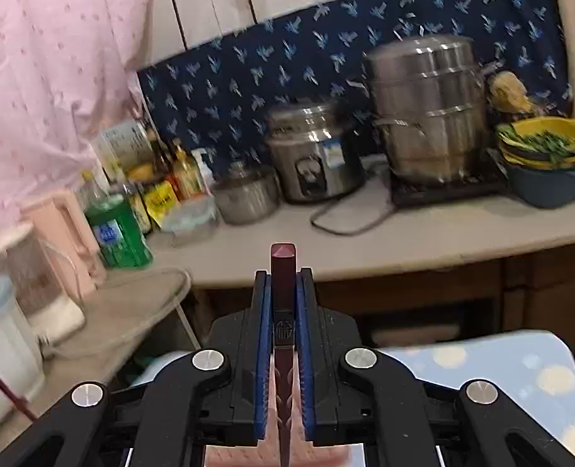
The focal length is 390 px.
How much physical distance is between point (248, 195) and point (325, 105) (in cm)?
30.9

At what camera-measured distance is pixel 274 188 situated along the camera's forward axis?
3.490 feet

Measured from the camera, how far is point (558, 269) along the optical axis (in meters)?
0.742

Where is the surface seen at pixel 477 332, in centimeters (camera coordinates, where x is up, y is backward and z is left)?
(-31.4, -106.4, -57.3)

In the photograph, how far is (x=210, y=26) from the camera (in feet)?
4.043

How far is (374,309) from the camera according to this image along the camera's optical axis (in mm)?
880

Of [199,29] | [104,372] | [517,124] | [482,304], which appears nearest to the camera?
[104,372]

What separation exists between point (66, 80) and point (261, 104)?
644mm

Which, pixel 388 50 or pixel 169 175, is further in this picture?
pixel 169 175

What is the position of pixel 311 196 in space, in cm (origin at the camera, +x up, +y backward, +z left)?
(9.8, -102.2, -6.3)

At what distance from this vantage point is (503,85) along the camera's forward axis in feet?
2.654

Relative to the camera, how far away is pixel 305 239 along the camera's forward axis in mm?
890

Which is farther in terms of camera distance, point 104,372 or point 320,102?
point 320,102

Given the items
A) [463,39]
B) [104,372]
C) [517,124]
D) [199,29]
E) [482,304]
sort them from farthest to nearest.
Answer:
[199,29]
[482,304]
[517,124]
[463,39]
[104,372]

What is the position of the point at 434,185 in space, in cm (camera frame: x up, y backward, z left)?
(10.5, -85.3, -33.9)

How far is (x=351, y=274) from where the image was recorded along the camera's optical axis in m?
0.736

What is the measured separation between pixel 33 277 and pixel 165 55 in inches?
39.09

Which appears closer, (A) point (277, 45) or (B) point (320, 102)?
(B) point (320, 102)

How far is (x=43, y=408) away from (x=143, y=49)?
126.3 cm

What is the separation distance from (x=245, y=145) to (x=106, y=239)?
640 millimetres

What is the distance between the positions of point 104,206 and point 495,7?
1230 mm

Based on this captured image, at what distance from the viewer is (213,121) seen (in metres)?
1.322

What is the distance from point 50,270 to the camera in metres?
0.736
